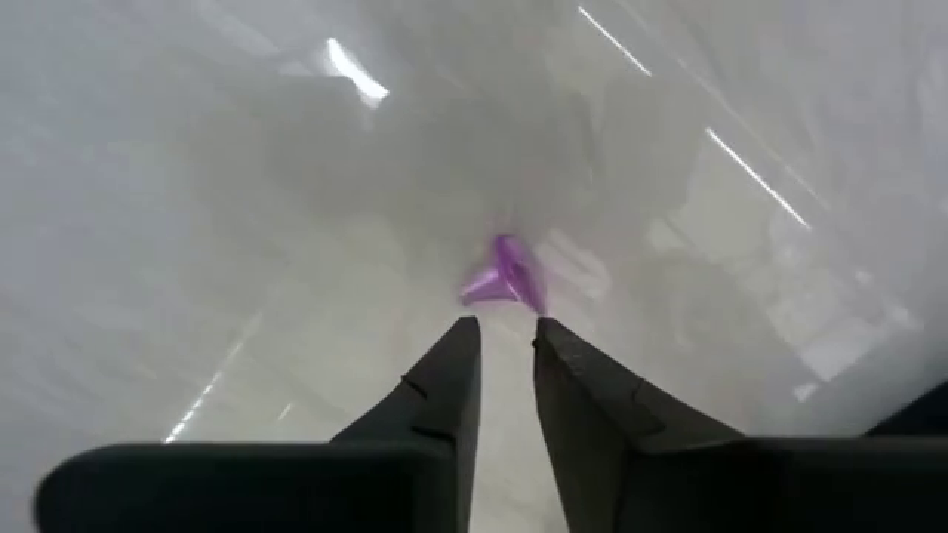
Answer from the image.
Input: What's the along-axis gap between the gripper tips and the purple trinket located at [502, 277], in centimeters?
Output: Approx. 2.1 cm
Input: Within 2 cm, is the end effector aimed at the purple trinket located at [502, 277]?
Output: Yes
